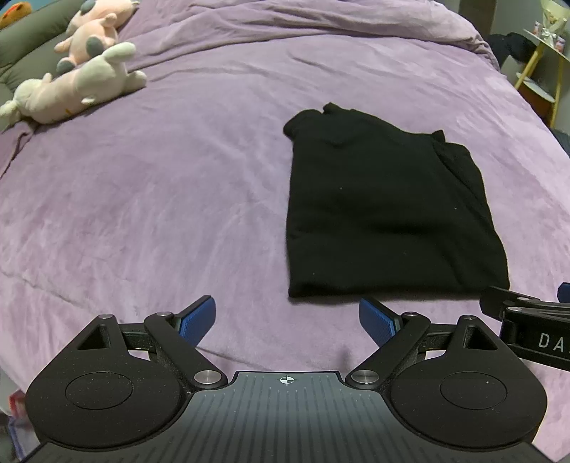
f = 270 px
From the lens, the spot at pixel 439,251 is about 22.2 cm away.
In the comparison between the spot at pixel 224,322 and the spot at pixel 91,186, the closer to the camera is the spot at pixel 224,322.
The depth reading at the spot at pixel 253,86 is 48.0 cm.
